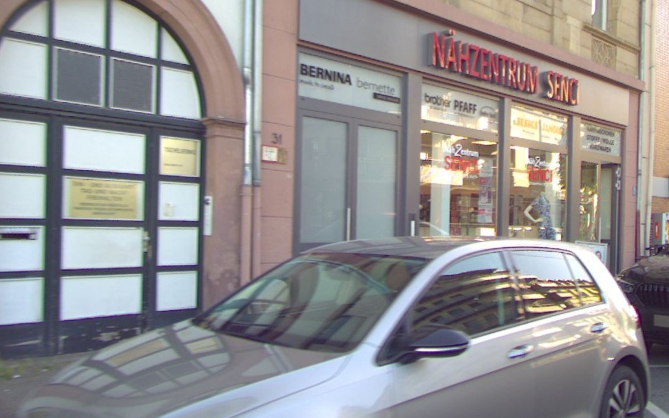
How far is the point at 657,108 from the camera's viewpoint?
14735 millimetres

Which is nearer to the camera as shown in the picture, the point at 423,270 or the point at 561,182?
the point at 423,270

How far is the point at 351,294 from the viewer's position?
4502 mm

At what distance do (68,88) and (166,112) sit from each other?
40.0 inches

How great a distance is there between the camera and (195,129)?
23.9ft

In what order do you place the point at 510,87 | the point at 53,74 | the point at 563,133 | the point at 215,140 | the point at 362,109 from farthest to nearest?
1. the point at 563,133
2. the point at 510,87
3. the point at 362,109
4. the point at 215,140
5. the point at 53,74

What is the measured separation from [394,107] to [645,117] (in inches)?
314

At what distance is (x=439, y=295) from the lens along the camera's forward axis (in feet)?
16.7

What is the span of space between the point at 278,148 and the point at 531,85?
18.4 ft

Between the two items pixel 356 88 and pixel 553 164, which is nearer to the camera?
pixel 356 88

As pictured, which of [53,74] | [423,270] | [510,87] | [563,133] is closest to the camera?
[423,270]

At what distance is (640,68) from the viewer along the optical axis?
14380 mm

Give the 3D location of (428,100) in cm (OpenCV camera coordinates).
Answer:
(146, -163, 990)

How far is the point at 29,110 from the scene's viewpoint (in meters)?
6.12

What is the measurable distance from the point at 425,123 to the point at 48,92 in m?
5.41

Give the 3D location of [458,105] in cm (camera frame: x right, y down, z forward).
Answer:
(205, -164, 1043)

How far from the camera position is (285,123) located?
781 cm

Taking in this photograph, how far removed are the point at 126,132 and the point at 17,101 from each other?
112 cm

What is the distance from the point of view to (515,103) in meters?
11.4

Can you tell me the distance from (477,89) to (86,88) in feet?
21.1

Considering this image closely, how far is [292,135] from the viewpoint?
7.88 m

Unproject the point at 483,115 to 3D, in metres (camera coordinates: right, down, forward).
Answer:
(2.51, -1.53, 10.69)

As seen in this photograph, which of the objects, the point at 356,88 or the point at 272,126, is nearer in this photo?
the point at 272,126
